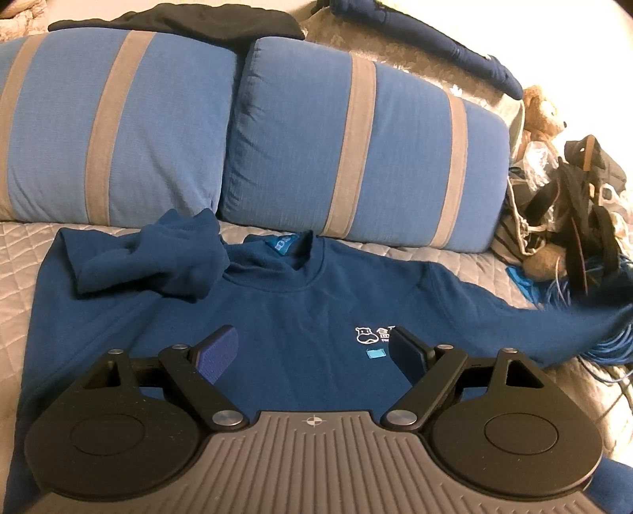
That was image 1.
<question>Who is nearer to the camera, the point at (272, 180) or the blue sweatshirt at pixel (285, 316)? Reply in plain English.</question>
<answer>Out of the point at (272, 180) and the blue sweatshirt at pixel (285, 316), closest to the camera is the blue sweatshirt at pixel (285, 316).</answer>
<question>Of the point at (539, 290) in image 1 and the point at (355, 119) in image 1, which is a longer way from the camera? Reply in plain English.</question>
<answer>Between the point at (539, 290) in image 1 and the point at (355, 119) in image 1, the greater distance from the camera belongs to the point at (539, 290) in image 1.</answer>
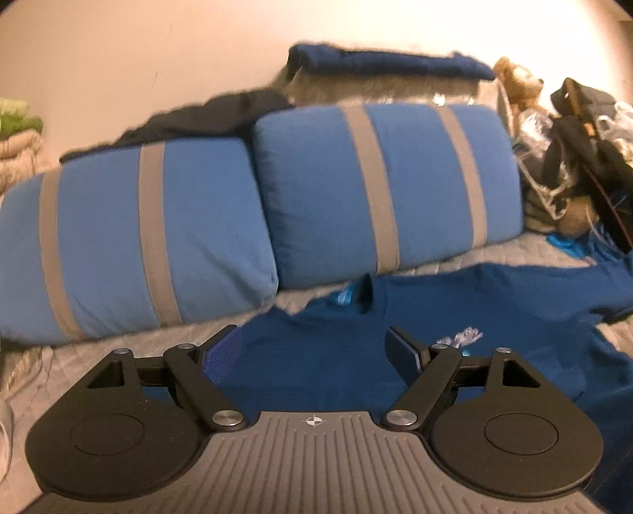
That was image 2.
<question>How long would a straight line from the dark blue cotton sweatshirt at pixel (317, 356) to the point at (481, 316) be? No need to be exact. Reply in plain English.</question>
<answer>The dark blue cotton sweatshirt at pixel (317, 356) and the point at (481, 316) sit about 22 centimetres from each other.</answer>
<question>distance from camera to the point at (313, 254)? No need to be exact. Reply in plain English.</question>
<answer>In camera coordinates, the point at (313, 254) has a depth of 47 centimetres.</answer>
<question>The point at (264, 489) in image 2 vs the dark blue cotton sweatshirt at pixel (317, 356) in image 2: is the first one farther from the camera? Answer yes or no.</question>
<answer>No.</answer>
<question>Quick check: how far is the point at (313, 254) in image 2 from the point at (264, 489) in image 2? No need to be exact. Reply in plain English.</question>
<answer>The straight-line distance between the point at (313, 254) in image 2 and the point at (264, 489) in image 2 is 43 centimetres.</answer>
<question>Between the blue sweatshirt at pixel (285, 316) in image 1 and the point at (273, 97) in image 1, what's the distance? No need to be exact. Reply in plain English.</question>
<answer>The real-world distance between the blue sweatshirt at pixel (285, 316) in image 1 and the point at (273, 97) in image 1 is approximately 30 centimetres.</answer>
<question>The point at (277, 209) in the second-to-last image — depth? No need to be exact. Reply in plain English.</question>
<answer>The point at (277, 209) in the second-to-last image is at a depth of 43 centimetres.</answer>
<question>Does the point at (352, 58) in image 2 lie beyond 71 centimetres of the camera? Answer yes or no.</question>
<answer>No.</answer>
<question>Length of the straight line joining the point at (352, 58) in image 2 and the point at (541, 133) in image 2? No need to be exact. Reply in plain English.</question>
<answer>Measured in 3D, the distance from the point at (352, 58) in image 2 to the point at (541, 133) in image 2 is 51 centimetres.</answer>
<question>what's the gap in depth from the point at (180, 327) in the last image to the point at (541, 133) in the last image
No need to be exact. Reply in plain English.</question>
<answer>The depth of the point at (541, 133) in the last image minus the depth of the point at (180, 327) in the last image comes out to 8 centimetres.</answer>
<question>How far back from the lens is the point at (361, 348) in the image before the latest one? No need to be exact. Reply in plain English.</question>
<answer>The depth of the point at (361, 348) in the image before the latest one is 29 centimetres.</answer>
